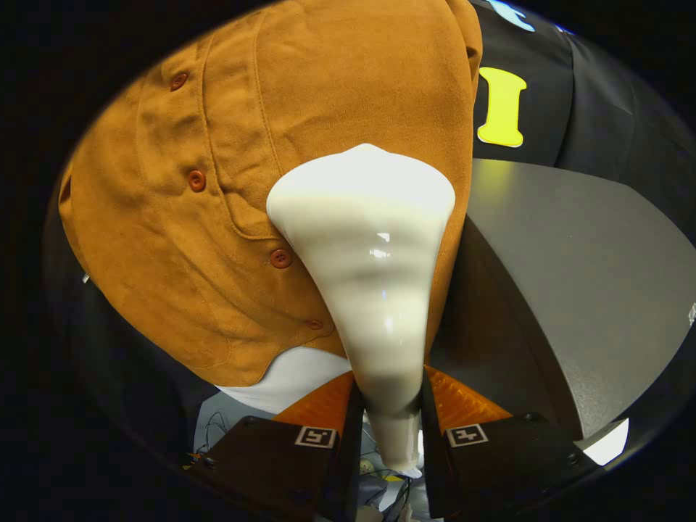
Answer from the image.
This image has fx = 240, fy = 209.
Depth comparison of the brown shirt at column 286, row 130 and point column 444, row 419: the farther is the brown shirt at column 286, row 130.
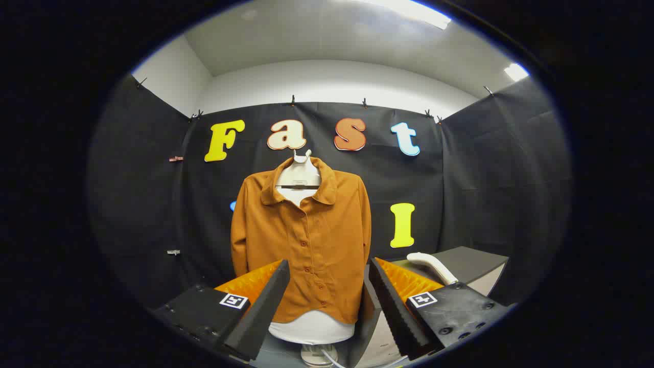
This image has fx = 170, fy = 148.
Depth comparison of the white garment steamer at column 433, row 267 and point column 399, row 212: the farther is point column 399, row 212.
